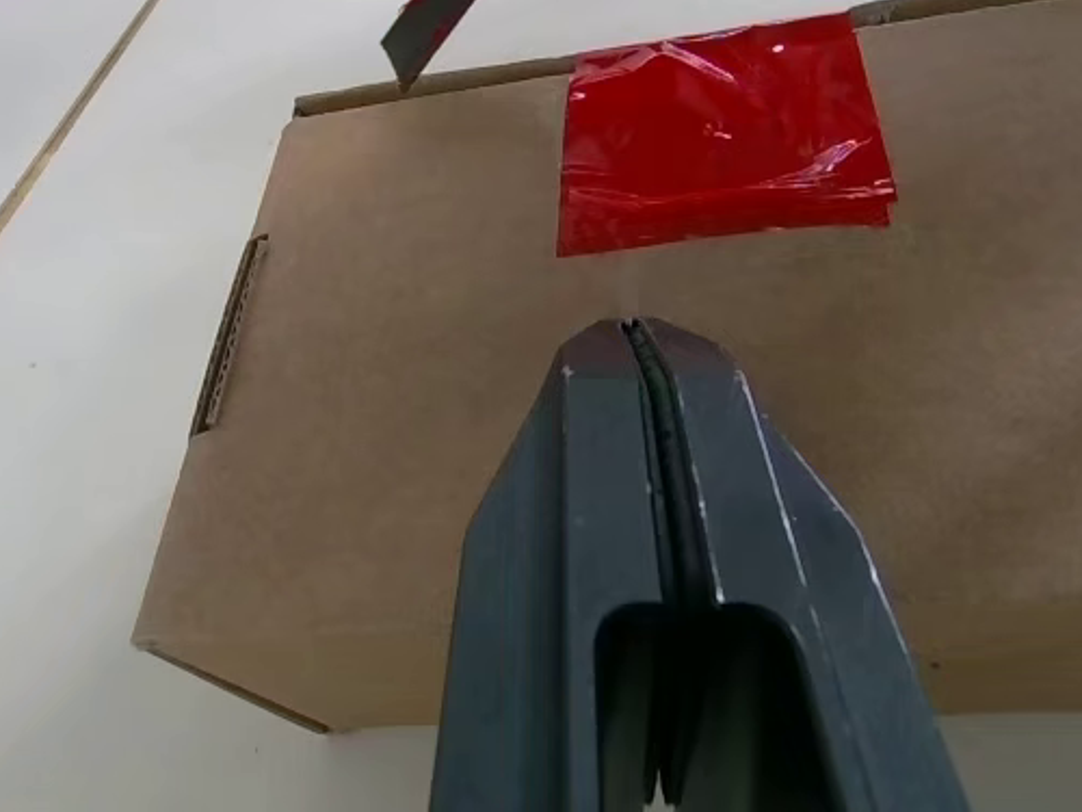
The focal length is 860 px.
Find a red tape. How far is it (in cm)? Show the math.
Position in the image: (734, 131)
Edge pixels: (564, 148), (876, 118)
Apparent span = sqrt((876 - 564)**2 + (148 - 118)**2) = 313 px
Physical span ~ 4.5 cm
Depth = focal length * physical span / apparent span = 860 * 4.5 / 313 = 12.4 cm
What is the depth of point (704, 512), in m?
0.062
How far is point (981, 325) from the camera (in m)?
0.095
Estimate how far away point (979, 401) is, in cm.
9.0
